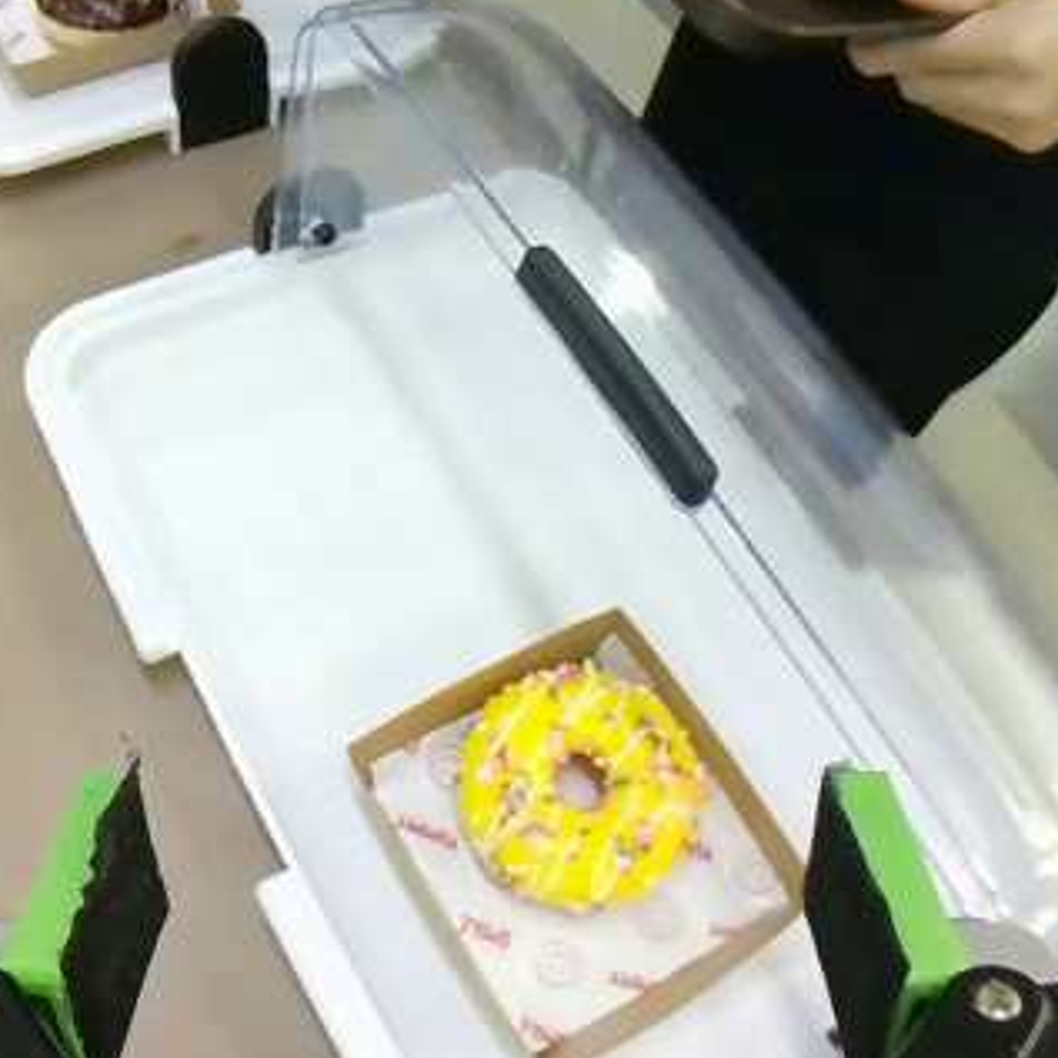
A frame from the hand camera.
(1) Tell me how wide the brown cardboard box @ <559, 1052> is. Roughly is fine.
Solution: Maybe 132 millimetres.
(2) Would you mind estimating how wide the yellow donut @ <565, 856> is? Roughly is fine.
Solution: About 91 millimetres.
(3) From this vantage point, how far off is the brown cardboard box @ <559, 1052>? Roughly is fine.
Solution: I'd estimate 397 millimetres.
